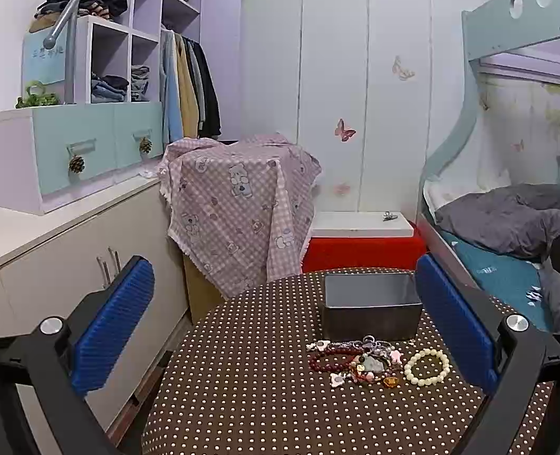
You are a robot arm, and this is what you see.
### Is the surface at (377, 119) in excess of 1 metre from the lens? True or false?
True

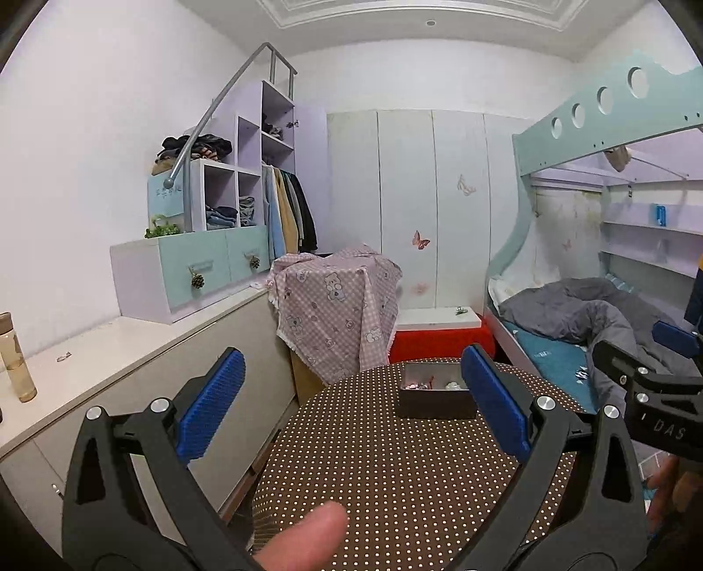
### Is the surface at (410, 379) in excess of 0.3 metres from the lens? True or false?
True

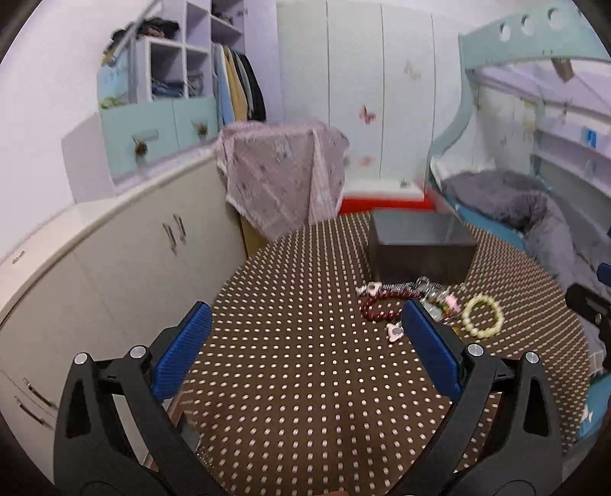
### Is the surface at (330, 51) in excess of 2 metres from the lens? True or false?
False

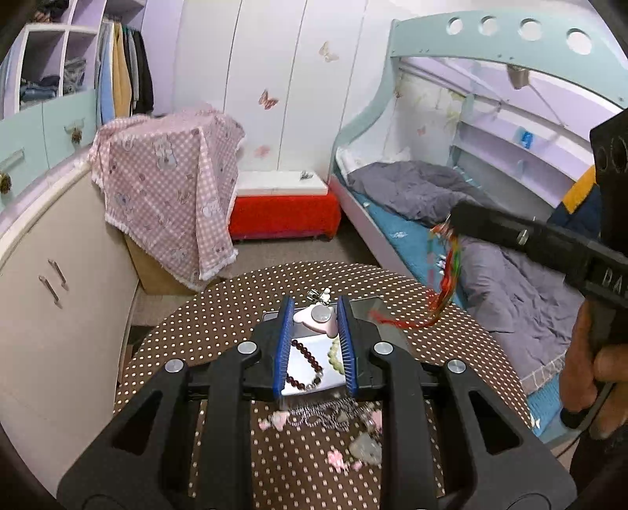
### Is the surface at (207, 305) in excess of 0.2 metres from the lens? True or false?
True

